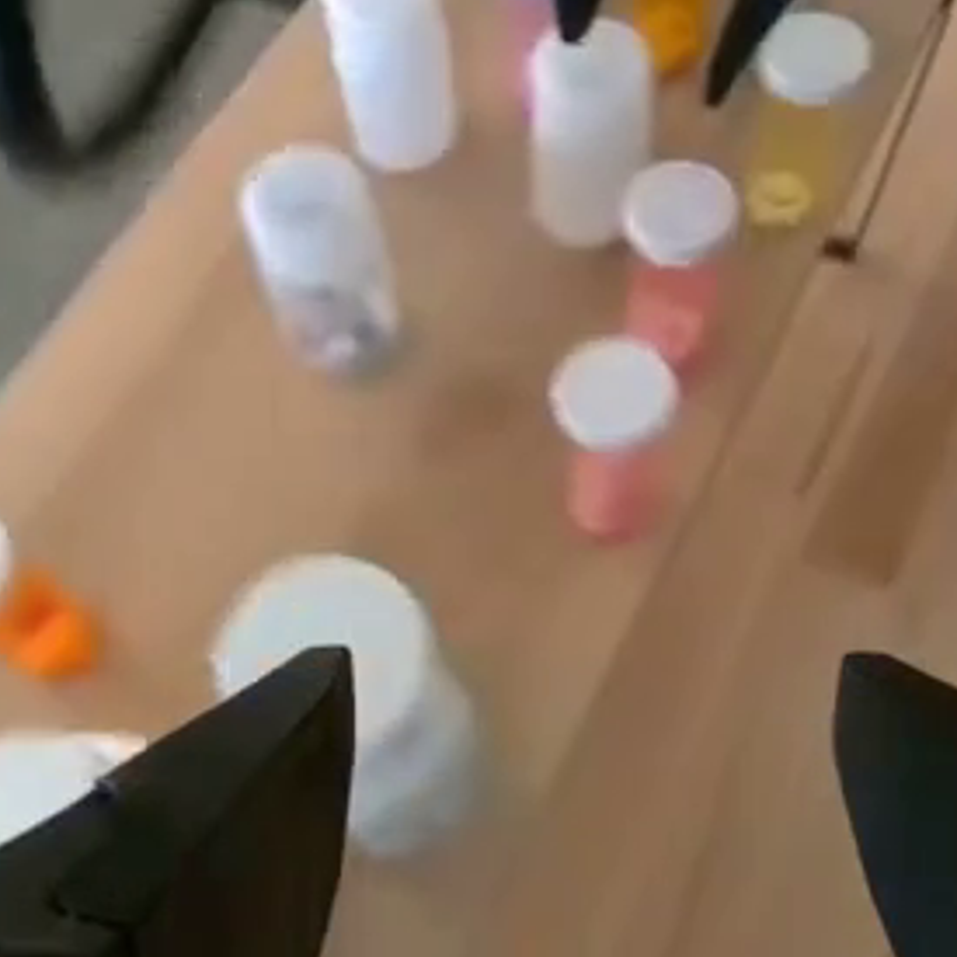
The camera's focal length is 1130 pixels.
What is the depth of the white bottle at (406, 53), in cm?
32.3
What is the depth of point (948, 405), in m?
0.480
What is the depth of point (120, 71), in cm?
170.3
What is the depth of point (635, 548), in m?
0.300
